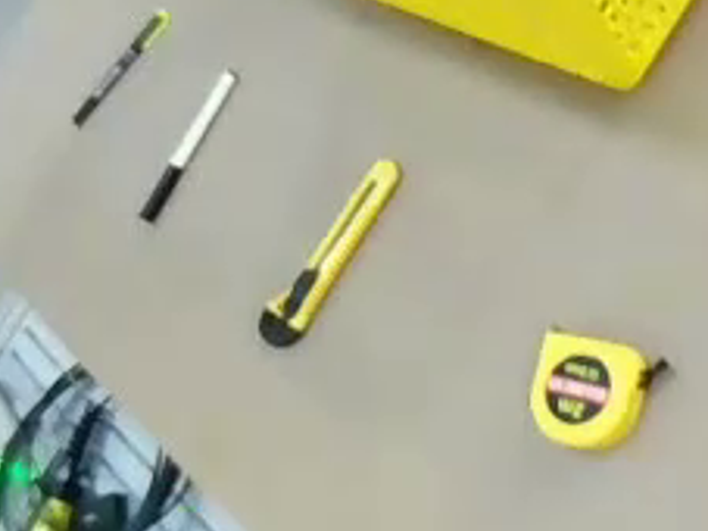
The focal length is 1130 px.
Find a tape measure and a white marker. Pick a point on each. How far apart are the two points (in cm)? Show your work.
Tape measure: pixel (591, 382), depth ≈ 59.1 cm
White marker: pixel (216, 101), depth ≈ 87.9 cm
Offset across the image ≈ 32.5 cm
Depth offset = 87.9 − 59.1 = 28.8 cm
Total distance = √(offset across the image² + depth offset²) = √(32.5² + 28.8²) = 43.4 cm
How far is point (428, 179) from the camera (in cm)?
73.7
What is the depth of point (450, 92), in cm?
76.0
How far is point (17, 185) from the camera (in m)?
0.994
